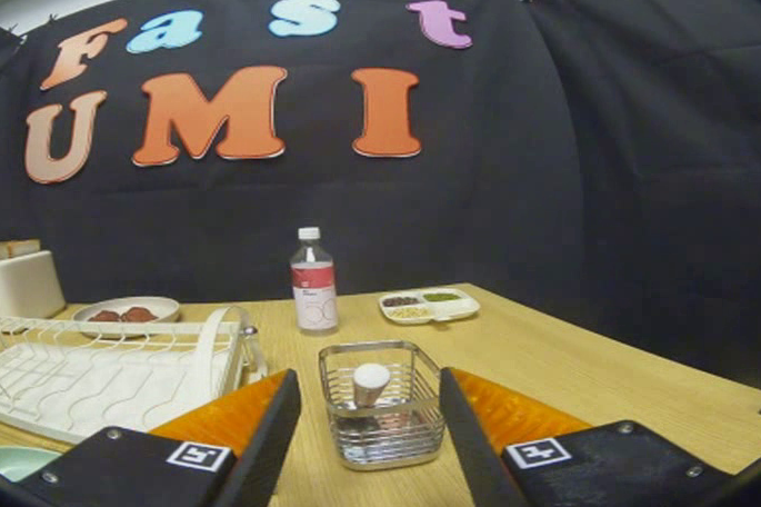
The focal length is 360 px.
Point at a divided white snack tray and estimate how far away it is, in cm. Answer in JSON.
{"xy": [424, 311], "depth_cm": 55.8}
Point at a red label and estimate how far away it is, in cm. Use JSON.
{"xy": [317, 276], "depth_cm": 49.3}
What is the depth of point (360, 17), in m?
0.72
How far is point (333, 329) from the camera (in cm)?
51.5
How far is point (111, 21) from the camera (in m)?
0.60
